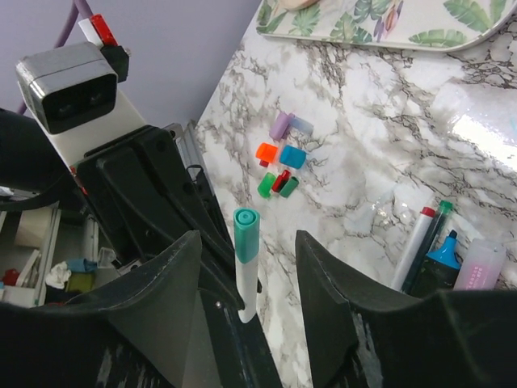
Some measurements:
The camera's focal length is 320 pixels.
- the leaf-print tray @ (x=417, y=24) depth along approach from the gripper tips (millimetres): 263
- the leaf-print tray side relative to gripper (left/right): right
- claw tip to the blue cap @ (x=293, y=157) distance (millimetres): 283
